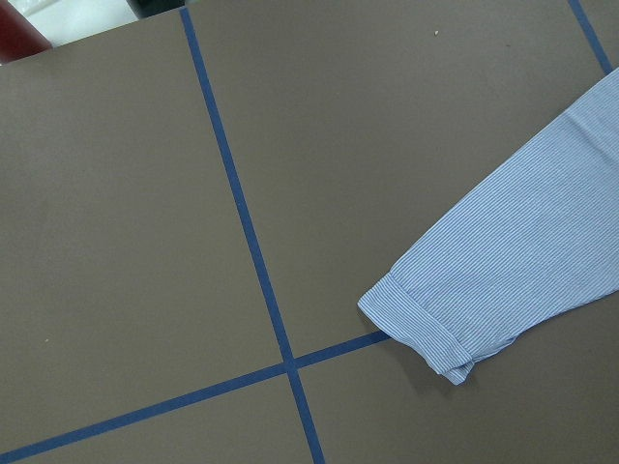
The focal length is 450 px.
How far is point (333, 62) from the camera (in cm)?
47.6
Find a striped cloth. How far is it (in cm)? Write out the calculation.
Pixel: (523, 251)
Endpoints: (482, 181), (587, 301)
Span in the image = sqrt((587 - 482)**2 + (301 - 181)**2) = 159 px
Physical span ~ 14.9 cm
Depth = focal length * physical span / span in the image = 450 * 14.9 / 159 = 42.2 cm
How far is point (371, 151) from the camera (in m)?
0.457
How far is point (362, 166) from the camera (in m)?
0.455
